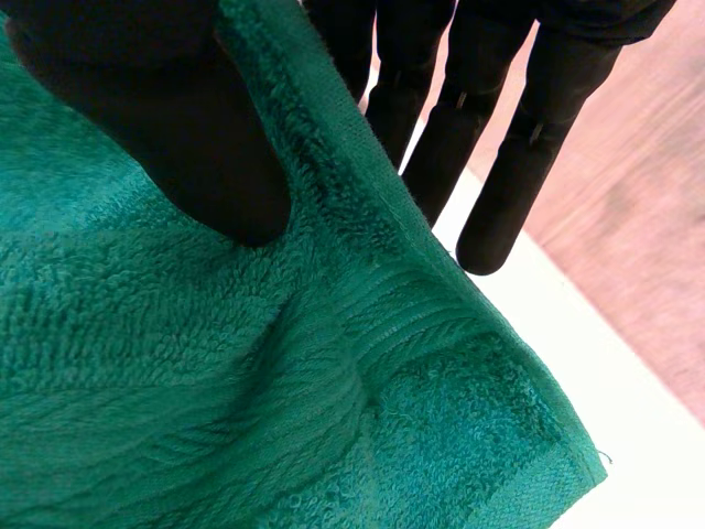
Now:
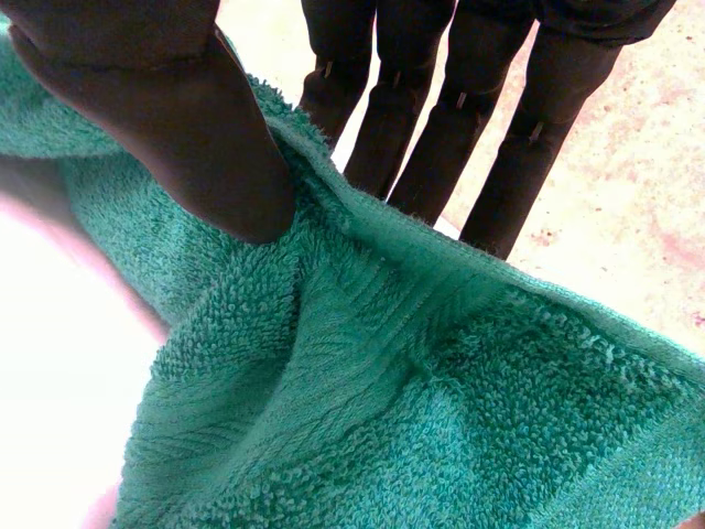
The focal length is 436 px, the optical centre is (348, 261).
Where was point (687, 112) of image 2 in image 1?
out of view
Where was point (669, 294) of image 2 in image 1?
out of view
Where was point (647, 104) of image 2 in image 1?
out of view
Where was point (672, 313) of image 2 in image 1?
out of view
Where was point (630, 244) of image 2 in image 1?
out of view
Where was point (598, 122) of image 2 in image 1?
out of view
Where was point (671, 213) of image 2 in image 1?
out of view
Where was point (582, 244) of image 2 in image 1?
out of view
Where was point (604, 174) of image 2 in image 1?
out of view
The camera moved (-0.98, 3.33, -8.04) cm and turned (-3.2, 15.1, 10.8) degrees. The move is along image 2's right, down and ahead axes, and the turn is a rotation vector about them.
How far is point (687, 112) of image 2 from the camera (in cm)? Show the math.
In image 1: out of view, so can't triangulate
Depth by eye: about 50.2 cm
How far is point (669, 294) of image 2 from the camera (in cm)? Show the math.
In image 1: out of view, so can't triangulate
Depth by eye: about 53.2 cm
